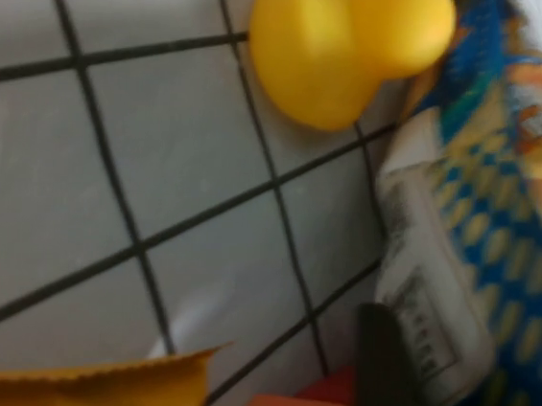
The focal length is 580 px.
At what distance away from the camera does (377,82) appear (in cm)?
16.0

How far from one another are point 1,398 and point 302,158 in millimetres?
99

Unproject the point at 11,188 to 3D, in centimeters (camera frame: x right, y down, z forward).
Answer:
(-4.7, -0.3, 10.6)

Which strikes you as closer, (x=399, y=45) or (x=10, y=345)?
(x=10, y=345)

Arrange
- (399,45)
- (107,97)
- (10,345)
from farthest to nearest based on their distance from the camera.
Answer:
(399,45) > (107,97) > (10,345)

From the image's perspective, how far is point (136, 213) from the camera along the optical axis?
0.409 ft

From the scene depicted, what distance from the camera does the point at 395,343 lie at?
0.10 meters

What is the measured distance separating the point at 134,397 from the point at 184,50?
0.263ft

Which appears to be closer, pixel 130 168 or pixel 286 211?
pixel 130 168

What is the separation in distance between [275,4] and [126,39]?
4.2 cm

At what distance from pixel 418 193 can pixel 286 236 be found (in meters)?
0.04

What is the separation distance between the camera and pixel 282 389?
15.0 cm

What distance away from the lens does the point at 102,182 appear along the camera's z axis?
120mm

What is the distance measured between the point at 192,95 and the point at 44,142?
0.04m

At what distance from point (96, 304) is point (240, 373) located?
43mm

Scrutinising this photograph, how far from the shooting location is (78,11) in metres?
0.12

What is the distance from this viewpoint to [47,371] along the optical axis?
107 millimetres

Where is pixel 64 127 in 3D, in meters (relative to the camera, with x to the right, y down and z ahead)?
(-0.041, -0.015, 0.115)

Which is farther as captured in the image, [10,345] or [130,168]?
[130,168]

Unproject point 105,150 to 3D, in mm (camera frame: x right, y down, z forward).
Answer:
(-35, -11, 121)

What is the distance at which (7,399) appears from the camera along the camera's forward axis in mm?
101

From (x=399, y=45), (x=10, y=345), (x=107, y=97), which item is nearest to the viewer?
(x=10, y=345)

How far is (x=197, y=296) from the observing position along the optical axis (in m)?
0.13
